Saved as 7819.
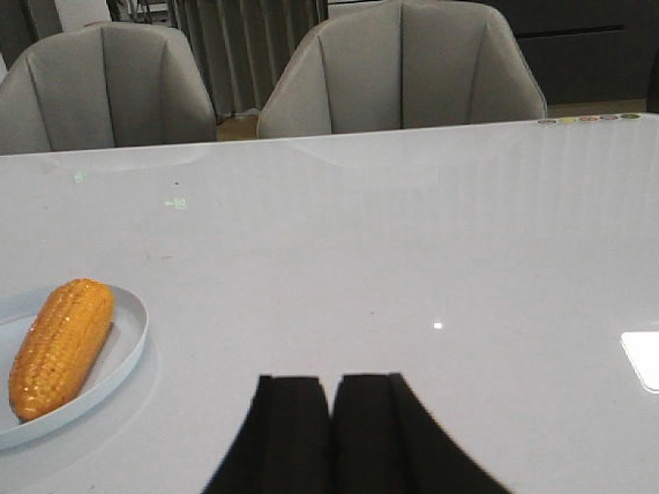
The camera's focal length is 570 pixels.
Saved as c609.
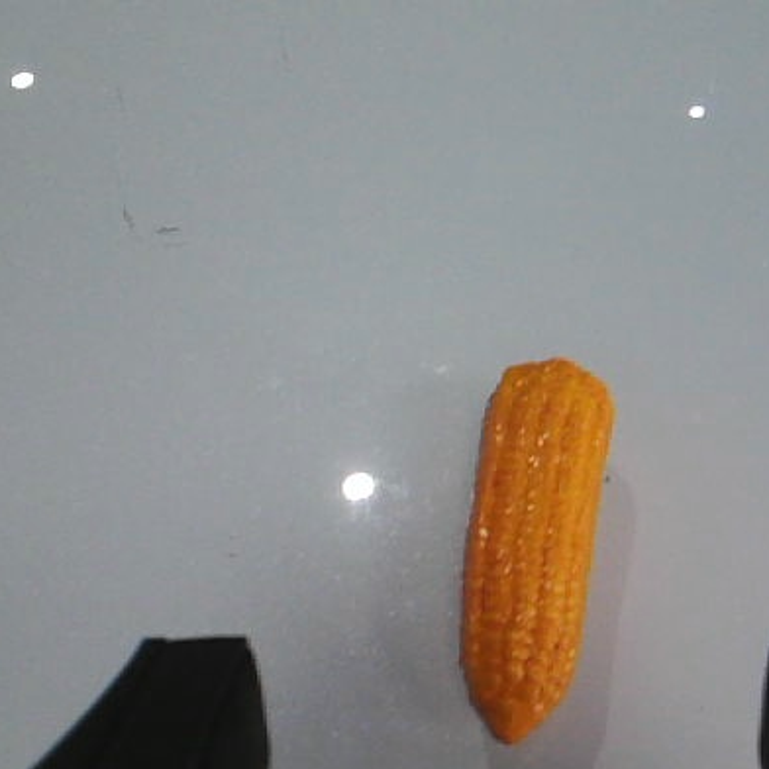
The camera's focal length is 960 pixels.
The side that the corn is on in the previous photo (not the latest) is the left.
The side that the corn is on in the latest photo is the right.
